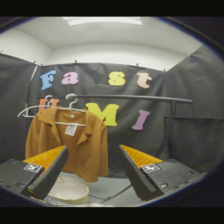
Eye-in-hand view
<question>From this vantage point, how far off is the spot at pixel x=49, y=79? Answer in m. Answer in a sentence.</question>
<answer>That's 0.926 meters.</answer>
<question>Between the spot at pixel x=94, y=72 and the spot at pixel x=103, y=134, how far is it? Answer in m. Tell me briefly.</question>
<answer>Straight line: 0.804 meters.</answer>
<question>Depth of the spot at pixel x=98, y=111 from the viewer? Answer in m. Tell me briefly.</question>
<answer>Approximately 0.965 meters.</answer>
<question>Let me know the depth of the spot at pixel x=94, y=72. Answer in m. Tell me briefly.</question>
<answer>Depth: 0.966 meters.</answer>
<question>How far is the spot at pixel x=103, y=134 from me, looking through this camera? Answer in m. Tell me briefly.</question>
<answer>Approximately 0.511 meters.</answer>
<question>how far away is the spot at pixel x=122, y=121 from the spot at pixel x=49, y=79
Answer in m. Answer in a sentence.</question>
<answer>They're about 1.067 meters apart.</answer>
